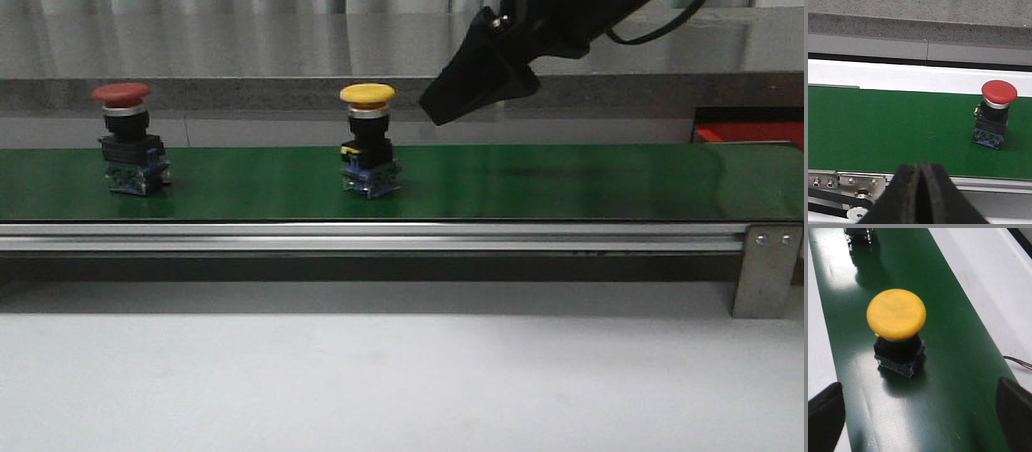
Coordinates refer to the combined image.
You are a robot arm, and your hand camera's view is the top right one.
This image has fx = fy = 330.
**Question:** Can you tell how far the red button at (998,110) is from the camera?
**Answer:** 36.4 cm

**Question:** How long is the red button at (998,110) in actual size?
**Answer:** 7.8 cm

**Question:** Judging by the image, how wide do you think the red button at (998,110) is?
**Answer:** 3.8 cm

